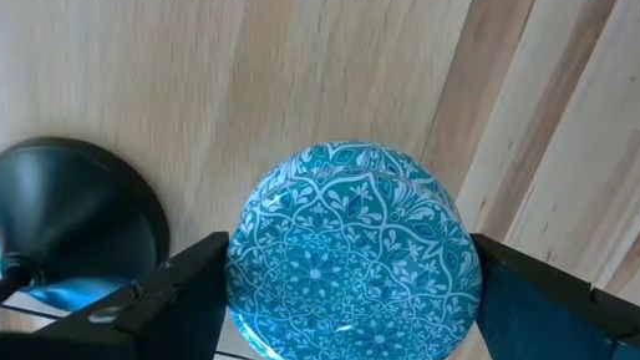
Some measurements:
point (16, 99) distance from the blue patterned round tin @ (352, 268) = 12.7 centimetres
the blue patterned round tin @ (352, 268) depth estimate = 9.4 centimetres
Distance (point (600, 163), point (589, 227)) = 5.0 centimetres
point (16, 99) camera range = 13.4 centimetres
point (599, 290) camera range = 7.4 centimetres
